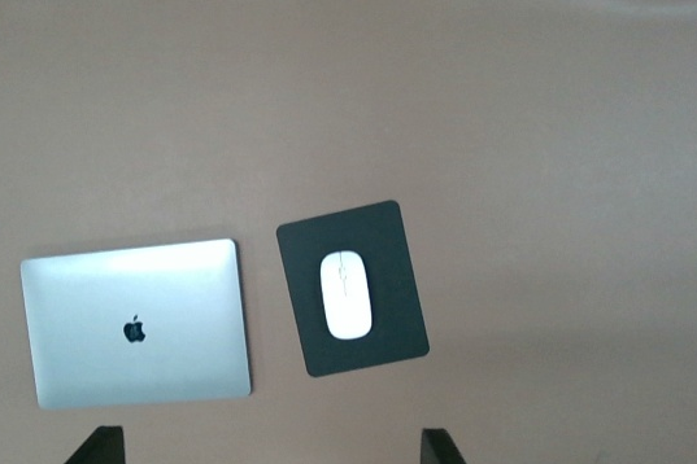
To fit around the white mouse at pixel [344, 285], the fingers should spread 0.056 metres.
The longest measurement of the silver laptop at pixel [136, 324] is around 0.302 metres.
The estimated depth of the silver laptop at pixel [136, 324] from the camera is 0.680 metres.
Side to side, the width of the silver laptop at pixel [136, 324] is about 0.209 metres.
End to end, the white mouse at pixel [344, 285] spans about 0.112 metres.
